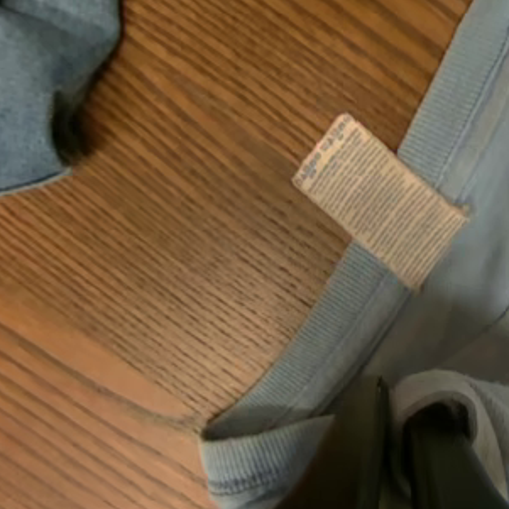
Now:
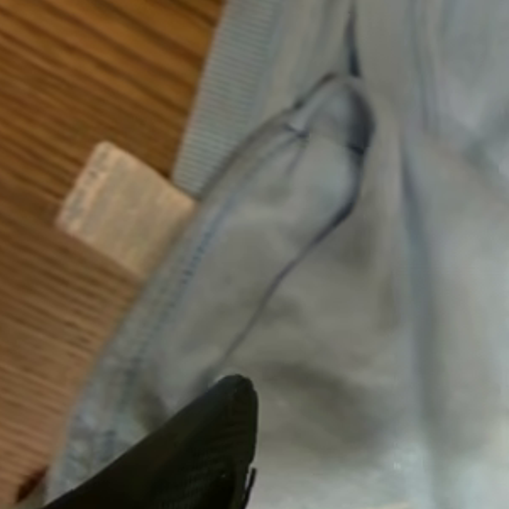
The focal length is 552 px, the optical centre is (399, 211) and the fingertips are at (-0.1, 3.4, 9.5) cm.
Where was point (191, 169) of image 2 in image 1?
[415, 146]
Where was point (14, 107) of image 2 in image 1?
[273, 74]
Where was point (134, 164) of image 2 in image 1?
[366, 136]
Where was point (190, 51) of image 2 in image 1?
[429, 39]
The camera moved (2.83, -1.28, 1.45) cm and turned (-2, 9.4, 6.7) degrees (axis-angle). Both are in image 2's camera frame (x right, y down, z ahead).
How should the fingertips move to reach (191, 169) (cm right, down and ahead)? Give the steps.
Match in image 1: (415, 146)
Lens distortion: small
Corrected for the turn = (415, 146) rotated by (2, -9.4, -6.7) degrees = (315, 130)
Shift in x = 315 - 191 = 124 px
Pixels from centre = 315 - 399 = -84 px
Depth = (focal length × move right - pixels from centre × move ahead) / shift = (552 × 2.83 - (-84) × 1.45) / 124 = (1562.16 - (-121.8)) / 124 = 1683.96 / 124 = 13.6 cm
Right of the camera = (x - centre x) × depth / focal length = (191 - 399) × 13.6 / 552 = -5.1 cm
Down from the camera = (y - centre y) × depth / focal length = (169 - 211) × 13.6 / 552 = -1.0 cm
Offset = (right, down, depth) - fingertips = (-5.1, -1.0, 13.6) - (-0.1, 3.4, 9.5) = (-5.0, -4.4, 4.1) cm
Between the fingers? no
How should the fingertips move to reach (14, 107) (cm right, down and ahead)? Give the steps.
Match in image 1: (273, 74)
Lens distortion: small
Corrected for the turn = (273, 74) rotated by (2, -9.4, -6.7) degrees = (154, 67)
Shift in x = 154 - 14 = 140 px
Pixels from centre = 154 - 399 = -245 px
Depth = (focal length × move right - pixels from centre × move ahead) / shift = (552 × 2.83 - (-245) × 1.45) / 140 = (1562.16 - (-355.25)) / 140 = 1917.41 / 140 = 13.7 cm
Right of the camera = (x - centre x) × depth / focal length = (14 - 399) × 13.7 / 552 = -9.6 cm
Down from the camera = (y - centre y) × depth / focal length = (107 - 211) × 13.7 / 552 = -2.6 cm
Offset = (right, down, depth) - fingertips = (-9.6, -2.6, 13.7) - (-0.1, 3.4, 9.5) = (-9.5, -6.0, 4.2) cm
Between the fingers? no
